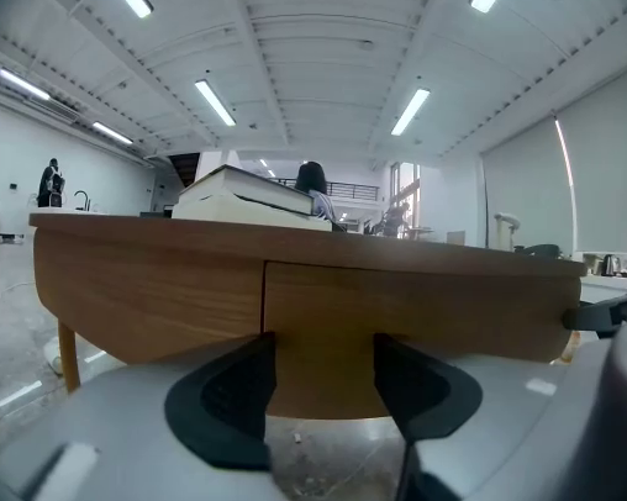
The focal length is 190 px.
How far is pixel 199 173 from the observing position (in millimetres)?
4316

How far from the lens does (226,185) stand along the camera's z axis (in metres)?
0.21

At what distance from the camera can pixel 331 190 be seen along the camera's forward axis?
573.8 centimetres

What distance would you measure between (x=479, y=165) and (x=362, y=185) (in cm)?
340.7

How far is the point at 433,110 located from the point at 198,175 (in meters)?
5.50

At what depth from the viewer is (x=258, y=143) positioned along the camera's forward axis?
3.99 meters

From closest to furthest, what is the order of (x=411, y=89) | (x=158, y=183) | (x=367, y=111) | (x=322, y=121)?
(x=411, y=89)
(x=367, y=111)
(x=322, y=121)
(x=158, y=183)

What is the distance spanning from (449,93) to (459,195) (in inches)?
86.37

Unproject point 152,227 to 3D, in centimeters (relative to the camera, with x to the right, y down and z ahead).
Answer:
(-9.1, -1.2, 8.7)

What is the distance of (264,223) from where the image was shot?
9.74 inches

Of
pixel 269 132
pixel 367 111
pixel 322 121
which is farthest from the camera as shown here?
pixel 269 132

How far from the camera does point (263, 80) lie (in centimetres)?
209.7

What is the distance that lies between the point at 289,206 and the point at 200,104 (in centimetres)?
423.9

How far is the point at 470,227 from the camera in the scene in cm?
300.5

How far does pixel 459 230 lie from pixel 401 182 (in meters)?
2.66

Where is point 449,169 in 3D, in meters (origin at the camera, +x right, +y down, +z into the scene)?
(3.235, -1.923, 3.581)

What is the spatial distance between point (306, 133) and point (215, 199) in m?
4.45

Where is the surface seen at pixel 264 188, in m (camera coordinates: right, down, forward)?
(-0.070, -0.089, 0.254)

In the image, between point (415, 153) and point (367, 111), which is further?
point (415, 153)

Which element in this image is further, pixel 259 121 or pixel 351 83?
pixel 259 121

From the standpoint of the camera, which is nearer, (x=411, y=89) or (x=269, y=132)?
(x=411, y=89)

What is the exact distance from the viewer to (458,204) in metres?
3.37

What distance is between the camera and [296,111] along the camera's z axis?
9.986 ft
